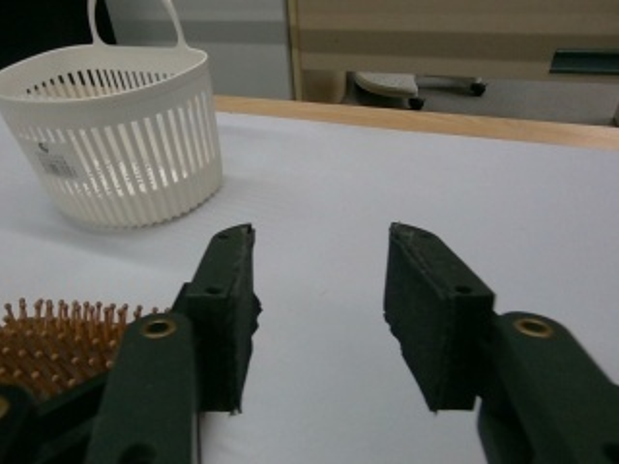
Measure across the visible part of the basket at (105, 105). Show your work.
Physical size ≈ 14.1 cm
Edge pixels: (33, 168), (207, 65)
Size in pixels = √((207 - 33)² + (168 - 65)²) = 202 px
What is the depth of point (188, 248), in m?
0.283
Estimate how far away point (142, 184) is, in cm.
28.2
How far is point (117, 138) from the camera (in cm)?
25.8
